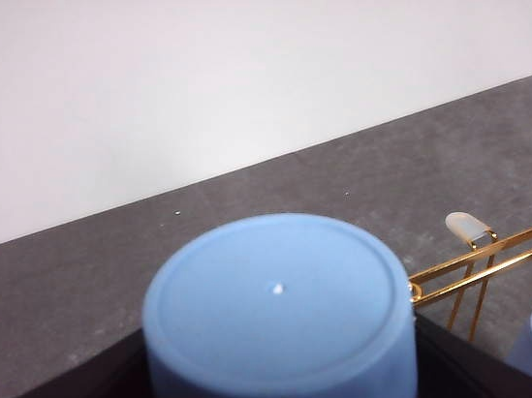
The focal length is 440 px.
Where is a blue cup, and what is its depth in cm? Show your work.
Pixel: (279, 333)
Endpoints: (145, 340), (413, 338)
Span in the image = sqrt((413 - 145)**2 + (340 - 338)**2) = 268 px
Physical span ~ 5.3 cm
Depth = focal length * physical span / span in the image = 440 * 5.3 / 268 = 8.7 cm
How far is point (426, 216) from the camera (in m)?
0.540
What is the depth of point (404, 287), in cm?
9.1
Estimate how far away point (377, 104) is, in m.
0.701
